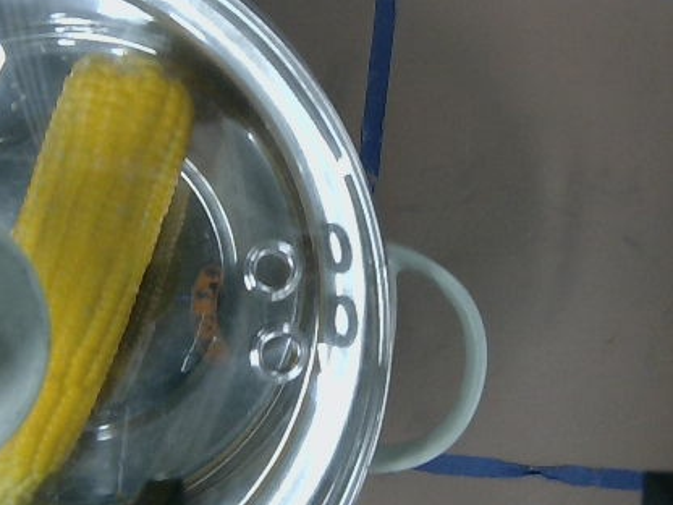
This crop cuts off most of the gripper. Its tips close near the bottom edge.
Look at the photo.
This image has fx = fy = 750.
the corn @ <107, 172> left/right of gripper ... left
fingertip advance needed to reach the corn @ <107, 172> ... 104 mm
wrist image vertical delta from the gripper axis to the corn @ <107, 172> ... 66 mm up
